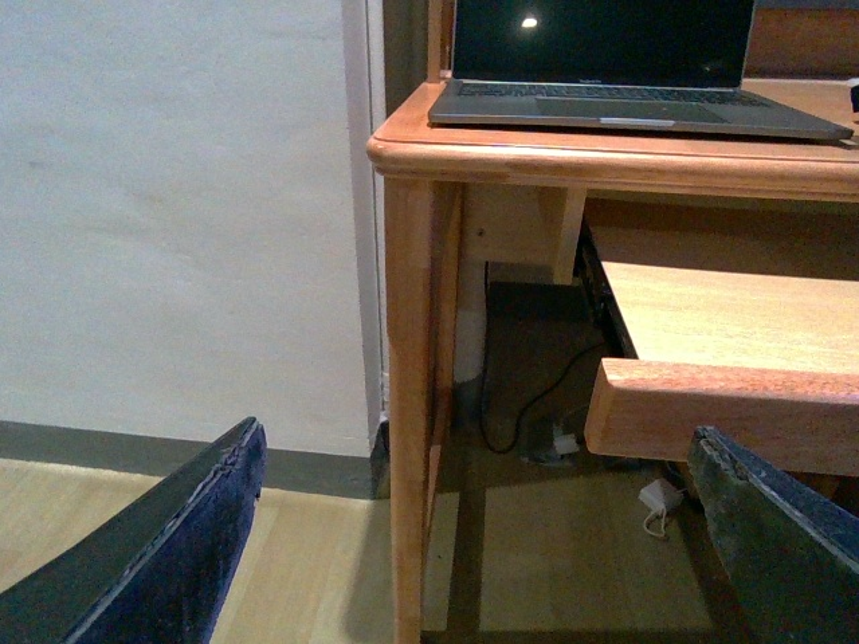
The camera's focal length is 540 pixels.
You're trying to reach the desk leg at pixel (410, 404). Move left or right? left
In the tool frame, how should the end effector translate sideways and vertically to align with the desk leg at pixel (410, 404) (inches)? left: 1.0 / down: 9.6
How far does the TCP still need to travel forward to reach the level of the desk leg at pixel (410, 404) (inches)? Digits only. 12.7
